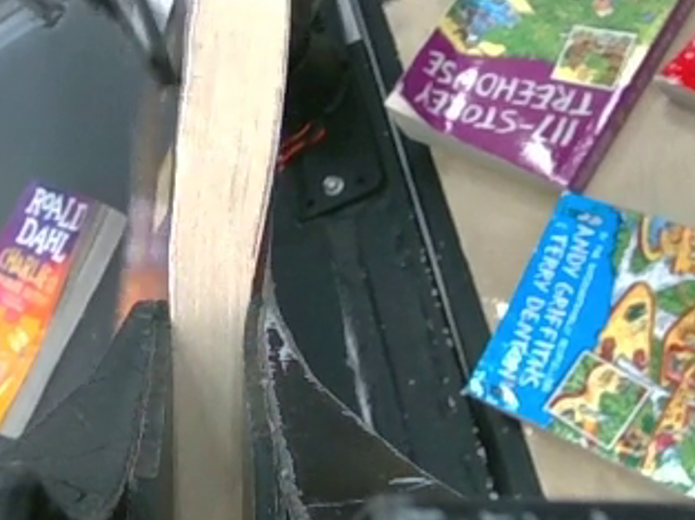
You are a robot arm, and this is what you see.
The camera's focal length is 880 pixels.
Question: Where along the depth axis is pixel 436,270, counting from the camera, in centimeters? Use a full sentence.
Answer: Pixel 436,270 has a depth from the camera of 56.7 centimeters.

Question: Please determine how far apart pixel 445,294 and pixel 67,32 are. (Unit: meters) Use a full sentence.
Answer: From pixel 445,294 to pixel 67,32 it is 0.489 meters.

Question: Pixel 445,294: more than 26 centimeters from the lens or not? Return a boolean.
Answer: True

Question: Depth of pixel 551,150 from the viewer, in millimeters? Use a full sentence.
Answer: Along the camera's viewing axis, pixel 551,150 is 532 millimeters out.

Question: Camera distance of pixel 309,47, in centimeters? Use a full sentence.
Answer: Looking through the camera, pixel 309,47 is about 57.9 centimeters away.

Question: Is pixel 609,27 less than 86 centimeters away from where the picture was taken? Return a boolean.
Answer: True

